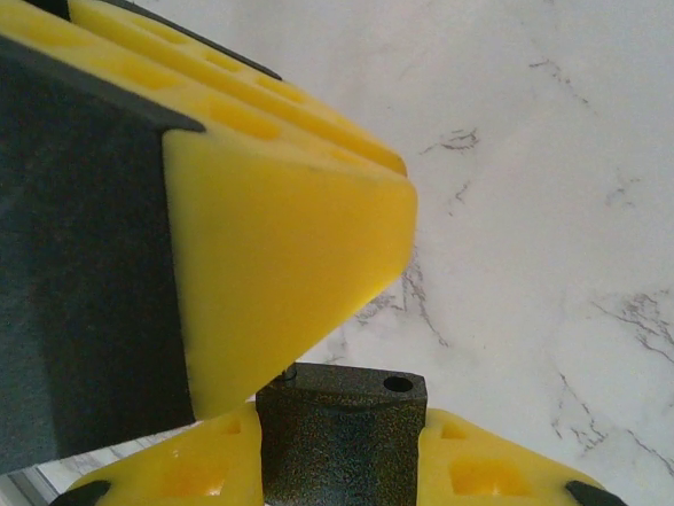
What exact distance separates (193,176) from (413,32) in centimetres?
16.1

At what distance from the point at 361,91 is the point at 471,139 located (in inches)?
1.92

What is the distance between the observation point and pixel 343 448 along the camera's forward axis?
8.0 centimetres

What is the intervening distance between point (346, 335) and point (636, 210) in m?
0.116

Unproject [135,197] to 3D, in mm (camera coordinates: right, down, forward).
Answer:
(-19, -5, 42)

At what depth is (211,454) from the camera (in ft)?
0.235

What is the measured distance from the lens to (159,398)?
53mm

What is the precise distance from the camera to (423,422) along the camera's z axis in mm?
80

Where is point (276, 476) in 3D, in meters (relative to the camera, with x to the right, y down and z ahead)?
(-0.011, 0.042, 0.083)

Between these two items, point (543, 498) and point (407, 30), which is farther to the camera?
point (407, 30)

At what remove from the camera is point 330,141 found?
7.4 centimetres

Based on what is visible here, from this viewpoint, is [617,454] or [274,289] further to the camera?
[617,454]

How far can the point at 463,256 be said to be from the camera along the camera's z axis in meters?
0.172

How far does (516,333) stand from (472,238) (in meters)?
0.039

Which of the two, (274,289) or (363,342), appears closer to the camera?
(274,289)

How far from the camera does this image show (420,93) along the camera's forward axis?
0.578 feet

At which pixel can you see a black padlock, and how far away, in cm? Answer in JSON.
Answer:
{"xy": [339, 468], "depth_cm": 8.1}

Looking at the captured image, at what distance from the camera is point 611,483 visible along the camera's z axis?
158 mm
